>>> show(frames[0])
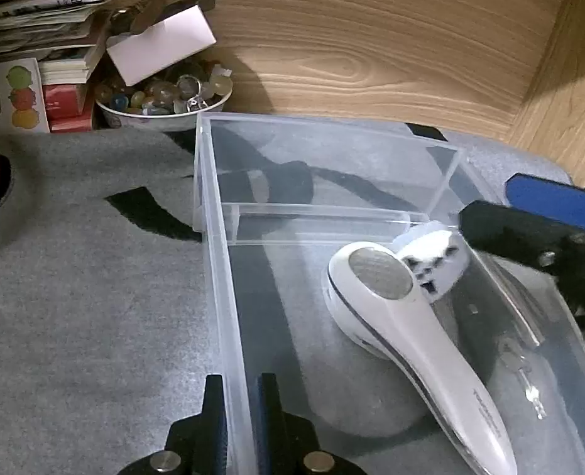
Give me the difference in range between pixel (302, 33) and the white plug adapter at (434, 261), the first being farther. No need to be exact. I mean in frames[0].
Roughly 14cm farther from the camera.
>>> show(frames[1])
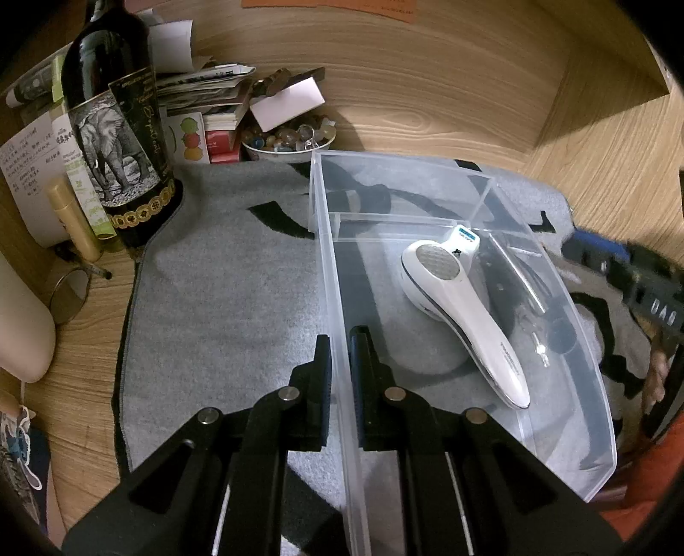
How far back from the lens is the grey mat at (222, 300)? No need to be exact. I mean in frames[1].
Roughly 17cm.
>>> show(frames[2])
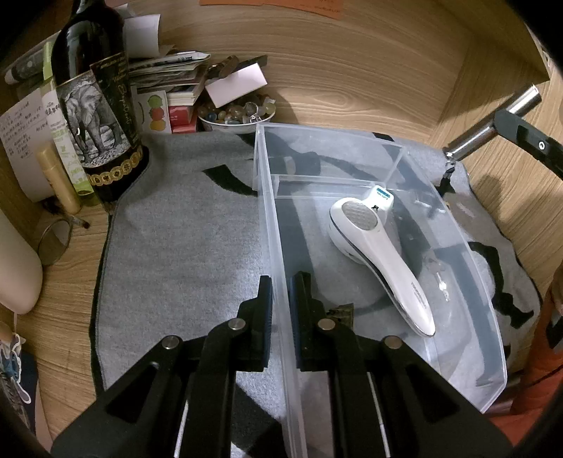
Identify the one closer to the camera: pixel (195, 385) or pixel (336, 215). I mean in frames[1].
pixel (195, 385)
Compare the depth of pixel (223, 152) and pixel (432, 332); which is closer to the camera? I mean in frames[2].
Pixel (432, 332).
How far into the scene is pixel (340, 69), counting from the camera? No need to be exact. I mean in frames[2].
About 28cm from the camera.
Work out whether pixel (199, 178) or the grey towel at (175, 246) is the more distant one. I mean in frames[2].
My answer is pixel (199, 178).
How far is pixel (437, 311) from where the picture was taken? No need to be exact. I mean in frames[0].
Estimated at 22cm.
